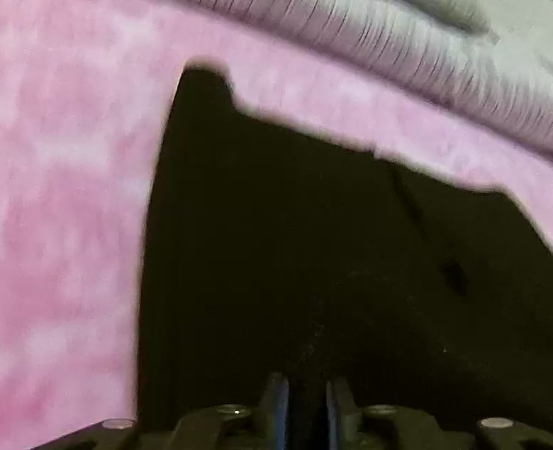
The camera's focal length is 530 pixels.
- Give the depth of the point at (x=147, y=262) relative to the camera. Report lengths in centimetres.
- 26.0 cm
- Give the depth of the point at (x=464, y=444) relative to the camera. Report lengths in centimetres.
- 8.4 cm
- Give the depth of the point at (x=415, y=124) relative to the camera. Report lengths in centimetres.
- 65.3 cm
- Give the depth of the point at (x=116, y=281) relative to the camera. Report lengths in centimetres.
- 24.9 cm
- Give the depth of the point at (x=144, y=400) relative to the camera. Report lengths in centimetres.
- 19.5 cm
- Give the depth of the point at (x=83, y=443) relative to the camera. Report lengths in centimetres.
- 8.3 cm
